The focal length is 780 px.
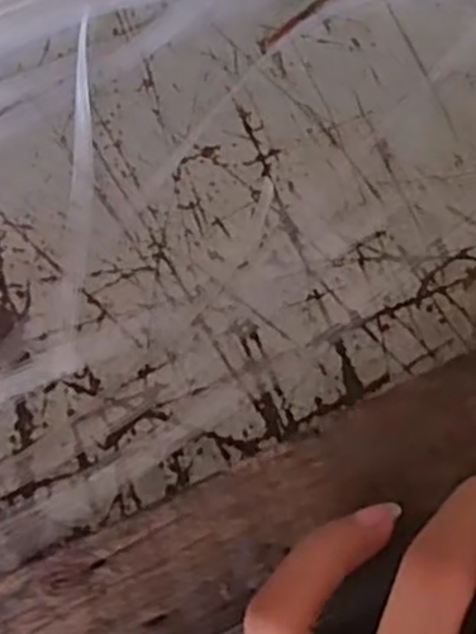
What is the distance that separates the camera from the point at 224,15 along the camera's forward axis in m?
0.28

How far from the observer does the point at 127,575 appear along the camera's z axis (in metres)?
0.20

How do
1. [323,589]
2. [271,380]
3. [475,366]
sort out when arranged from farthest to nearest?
[271,380]
[475,366]
[323,589]

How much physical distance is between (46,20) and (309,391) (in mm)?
170

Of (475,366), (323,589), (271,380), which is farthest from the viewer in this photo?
(271,380)

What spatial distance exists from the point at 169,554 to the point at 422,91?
0.550 feet

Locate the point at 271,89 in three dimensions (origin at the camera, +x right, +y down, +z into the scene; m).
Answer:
(0.012, -0.081, 0.270)

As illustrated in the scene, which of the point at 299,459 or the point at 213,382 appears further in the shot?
the point at 213,382

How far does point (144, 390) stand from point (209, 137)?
8.8 cm

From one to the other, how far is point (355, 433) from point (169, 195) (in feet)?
0.37

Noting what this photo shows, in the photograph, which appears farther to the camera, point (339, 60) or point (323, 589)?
point (339, 60)

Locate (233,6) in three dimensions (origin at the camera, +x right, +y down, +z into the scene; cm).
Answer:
(-0.2, -11.5, 27.7)

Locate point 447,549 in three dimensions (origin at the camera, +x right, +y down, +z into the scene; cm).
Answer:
(4.1, 4.4, 15.8)

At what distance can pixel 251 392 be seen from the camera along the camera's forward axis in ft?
0.83

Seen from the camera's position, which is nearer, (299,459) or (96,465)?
(299,459)

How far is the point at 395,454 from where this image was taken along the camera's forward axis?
198 mm

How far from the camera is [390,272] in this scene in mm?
251

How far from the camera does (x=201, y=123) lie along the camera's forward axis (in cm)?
27.1

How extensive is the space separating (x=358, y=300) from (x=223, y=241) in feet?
0.16

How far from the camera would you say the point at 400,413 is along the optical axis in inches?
7.78

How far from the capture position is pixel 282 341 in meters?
0.25

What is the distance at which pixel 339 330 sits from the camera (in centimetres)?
25.1
